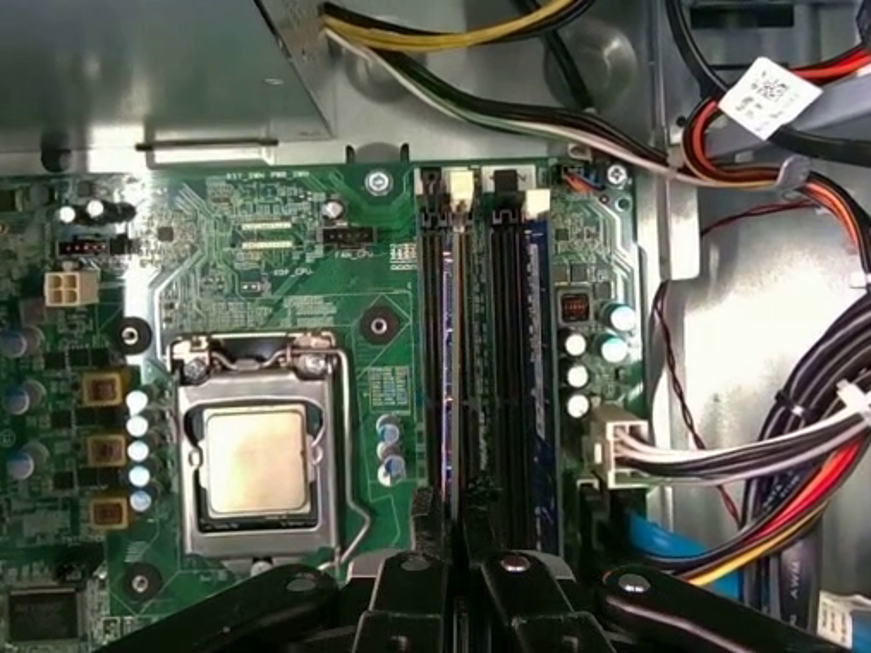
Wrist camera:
Reading the photo right to left like a line of Arabic text, do you come to the CPU socket after or before the photo's centre?
after
Compared with panning right, does panning the camera left carry less or more chance of the CPU socket blocking the middle of the view?
more
